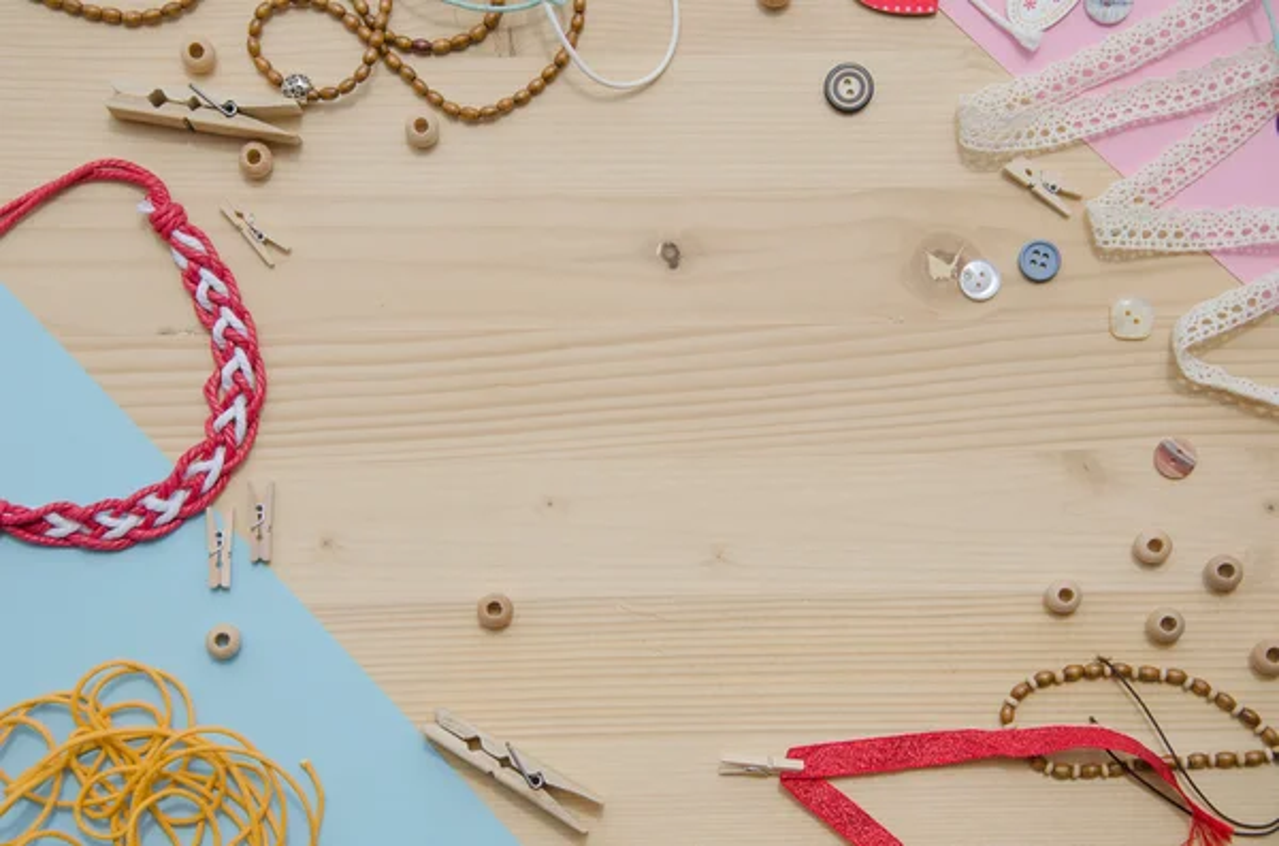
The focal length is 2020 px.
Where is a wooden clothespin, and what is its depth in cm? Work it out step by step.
Pixel: (205, 111)
Endpoints: (107, 101), (299, 116)
Span in the image = sqrt((299 - 107)^2 + (116 - 101)^2) = 193 px
True span: about 7.2 cm
Depth = focal length * true span / span in the image = 2020 * 7.2 / 193 = 75.4 cm
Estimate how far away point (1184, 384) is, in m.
0.77
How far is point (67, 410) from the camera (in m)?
0.75
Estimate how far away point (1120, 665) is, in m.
0.76
